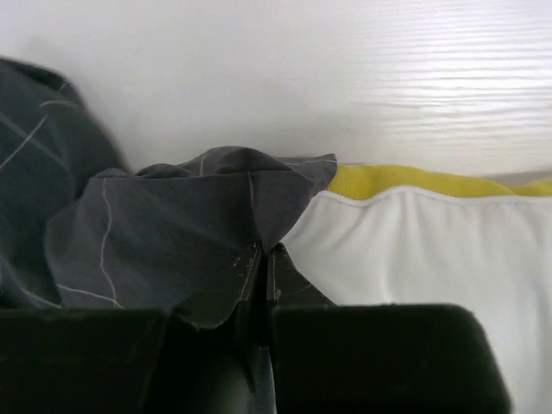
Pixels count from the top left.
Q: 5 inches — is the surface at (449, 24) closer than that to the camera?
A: no
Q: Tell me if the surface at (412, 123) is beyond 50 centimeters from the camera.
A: no
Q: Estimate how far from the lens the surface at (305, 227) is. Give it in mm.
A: 214 millimeters
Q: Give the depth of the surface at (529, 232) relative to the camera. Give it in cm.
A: 18.6 centimeters
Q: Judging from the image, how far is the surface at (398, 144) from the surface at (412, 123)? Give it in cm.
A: 1.5 centimeters
